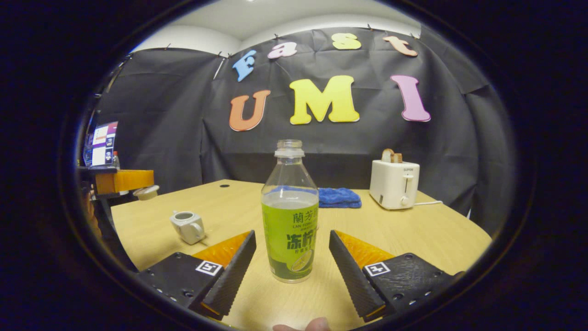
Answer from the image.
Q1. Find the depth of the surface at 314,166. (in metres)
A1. approximately 0.713 metres

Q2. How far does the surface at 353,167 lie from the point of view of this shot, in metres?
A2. approximately 0.642 metres

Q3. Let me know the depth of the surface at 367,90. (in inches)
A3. approximately 22.9 inches

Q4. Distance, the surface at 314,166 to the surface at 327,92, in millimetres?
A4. approximately 449 millimetres

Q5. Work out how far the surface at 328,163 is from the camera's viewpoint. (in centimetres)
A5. approximately 68.6 centimetres

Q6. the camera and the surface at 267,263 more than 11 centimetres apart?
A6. yes

